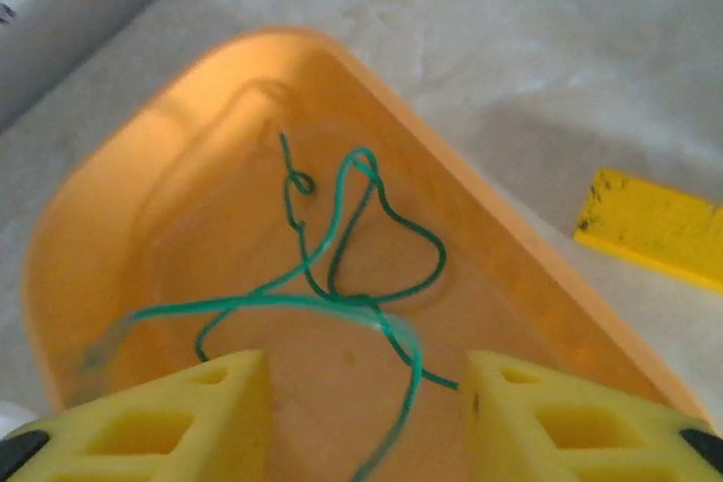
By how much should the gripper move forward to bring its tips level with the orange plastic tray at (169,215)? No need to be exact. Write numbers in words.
sixteen centimetres

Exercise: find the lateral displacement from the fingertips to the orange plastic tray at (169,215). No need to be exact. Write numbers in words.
left by nine centimetres

